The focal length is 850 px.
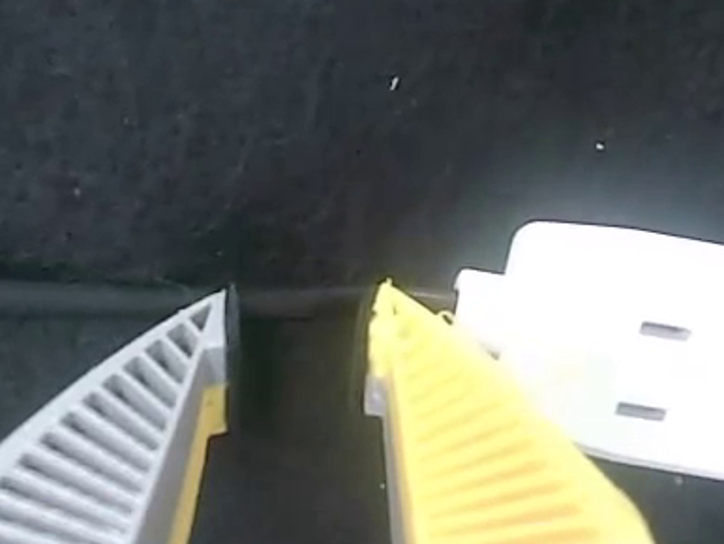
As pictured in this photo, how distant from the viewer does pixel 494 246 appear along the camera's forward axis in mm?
125

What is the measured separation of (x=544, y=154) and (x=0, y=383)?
82 mm

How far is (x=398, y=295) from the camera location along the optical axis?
11.9cm

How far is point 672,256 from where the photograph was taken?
0.12 m

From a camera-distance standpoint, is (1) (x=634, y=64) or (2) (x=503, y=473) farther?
(1) (x=634, y=64)

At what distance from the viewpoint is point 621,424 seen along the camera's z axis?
0.405 ft

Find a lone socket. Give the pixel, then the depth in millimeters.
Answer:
(681, 340), 120 millimeters

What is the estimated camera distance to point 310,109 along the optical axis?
4.45 inches

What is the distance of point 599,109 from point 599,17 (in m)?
0.01

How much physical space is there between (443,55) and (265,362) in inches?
1.96

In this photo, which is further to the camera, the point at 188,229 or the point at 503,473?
the point at 188,229

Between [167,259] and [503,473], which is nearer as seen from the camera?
[503,473]

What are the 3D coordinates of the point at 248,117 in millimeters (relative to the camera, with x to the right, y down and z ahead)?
(-15, -21, 112)

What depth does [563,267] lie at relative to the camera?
0.401 feet

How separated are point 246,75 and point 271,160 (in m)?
0.01

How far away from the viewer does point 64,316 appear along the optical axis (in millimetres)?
114

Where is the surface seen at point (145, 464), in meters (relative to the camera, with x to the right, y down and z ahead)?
(-0.024, 0.021, 0.095)

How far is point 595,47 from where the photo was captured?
12.0 centimetres
